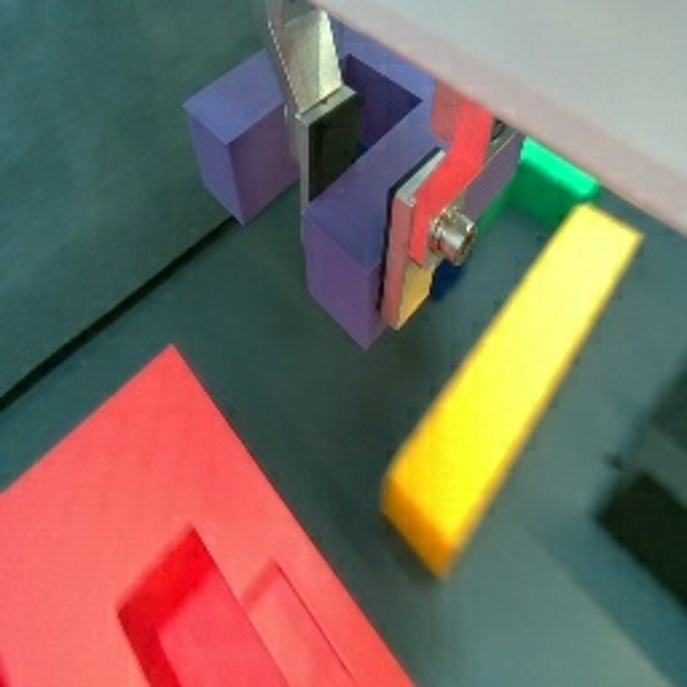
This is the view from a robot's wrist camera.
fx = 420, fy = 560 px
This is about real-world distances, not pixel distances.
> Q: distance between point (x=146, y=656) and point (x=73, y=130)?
23.5 centimetres.
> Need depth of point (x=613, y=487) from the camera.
21.9 centimetres.
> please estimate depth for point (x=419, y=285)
14.4 centimetres.
